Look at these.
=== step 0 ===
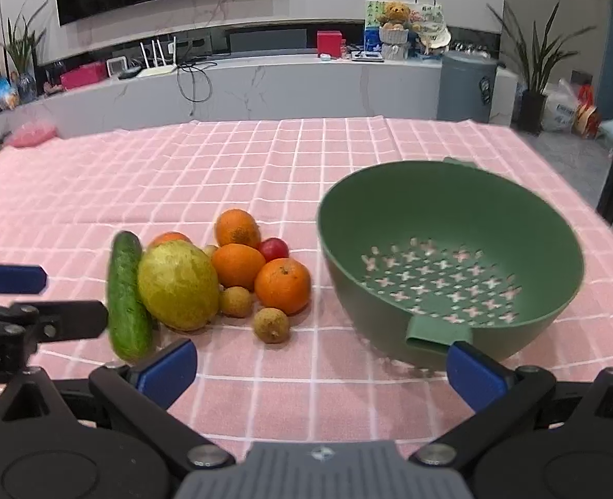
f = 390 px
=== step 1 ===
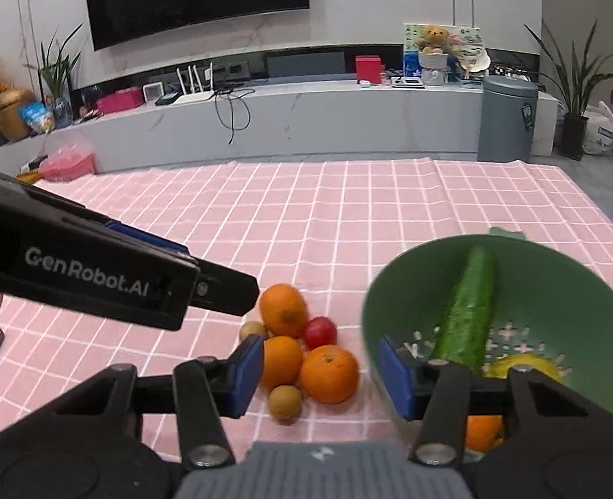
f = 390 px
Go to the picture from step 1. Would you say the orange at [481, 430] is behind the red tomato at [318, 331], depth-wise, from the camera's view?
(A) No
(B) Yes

(A)

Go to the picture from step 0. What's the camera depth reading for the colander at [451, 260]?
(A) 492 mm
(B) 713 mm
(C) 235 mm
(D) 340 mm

(D)

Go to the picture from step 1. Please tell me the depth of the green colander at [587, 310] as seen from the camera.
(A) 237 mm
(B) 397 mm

(A)

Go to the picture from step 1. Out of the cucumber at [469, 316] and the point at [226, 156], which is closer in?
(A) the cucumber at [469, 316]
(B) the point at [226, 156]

(A)

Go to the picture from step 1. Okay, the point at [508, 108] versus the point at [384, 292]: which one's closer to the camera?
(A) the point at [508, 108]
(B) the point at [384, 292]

(B)

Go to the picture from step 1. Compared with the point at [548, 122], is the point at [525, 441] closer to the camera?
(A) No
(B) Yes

(B)

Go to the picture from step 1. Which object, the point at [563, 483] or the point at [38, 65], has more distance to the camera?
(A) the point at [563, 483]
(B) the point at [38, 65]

(B)

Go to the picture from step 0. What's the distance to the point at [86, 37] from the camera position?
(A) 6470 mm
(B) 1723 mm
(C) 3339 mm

(B)

